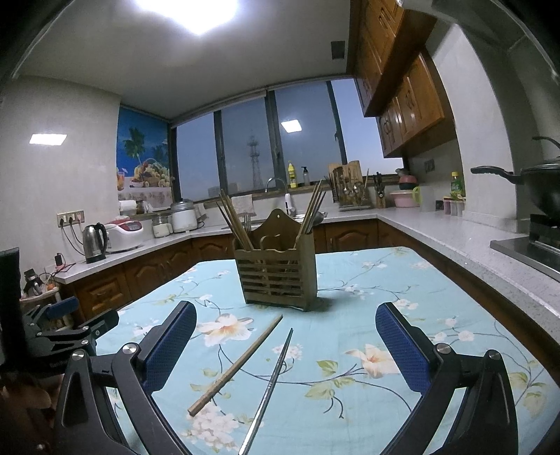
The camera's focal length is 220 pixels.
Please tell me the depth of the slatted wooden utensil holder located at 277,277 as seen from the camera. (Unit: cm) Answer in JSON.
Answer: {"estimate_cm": 38.9}
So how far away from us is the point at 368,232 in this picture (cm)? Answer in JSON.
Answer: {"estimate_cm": 135.6}
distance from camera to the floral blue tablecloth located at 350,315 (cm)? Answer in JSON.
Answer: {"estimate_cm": 33.1}
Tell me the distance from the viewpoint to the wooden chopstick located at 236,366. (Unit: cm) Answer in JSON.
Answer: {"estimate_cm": 23.9}
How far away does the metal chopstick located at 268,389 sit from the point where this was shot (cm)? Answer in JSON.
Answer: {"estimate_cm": 20.0}
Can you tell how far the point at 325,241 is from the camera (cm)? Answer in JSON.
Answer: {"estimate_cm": 142.8}
